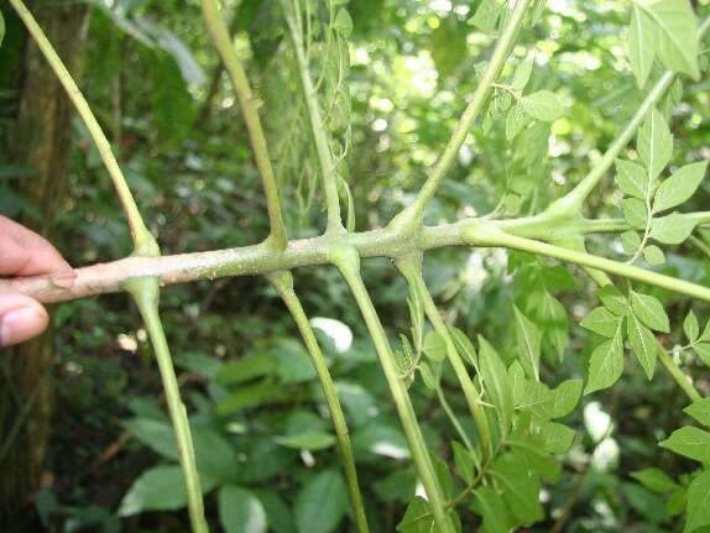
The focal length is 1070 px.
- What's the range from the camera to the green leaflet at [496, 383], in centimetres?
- Roughly 41.7 centimetres.
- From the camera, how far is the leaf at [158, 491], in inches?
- It's 32.8 inches away.
